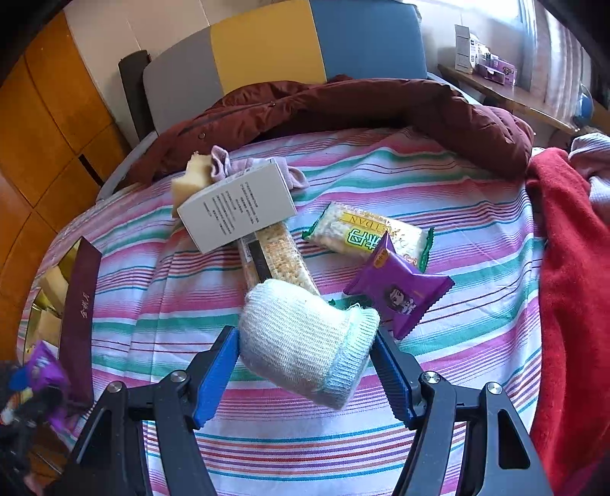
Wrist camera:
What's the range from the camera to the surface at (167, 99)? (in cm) 65.2 centimetres
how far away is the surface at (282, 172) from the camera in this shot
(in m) 0.228 metres
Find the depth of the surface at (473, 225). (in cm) 19.1 centimetres
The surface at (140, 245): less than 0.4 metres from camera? yes
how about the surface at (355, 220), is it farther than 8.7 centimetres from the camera yes
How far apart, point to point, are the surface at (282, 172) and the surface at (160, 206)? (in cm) 21.5 centimetres
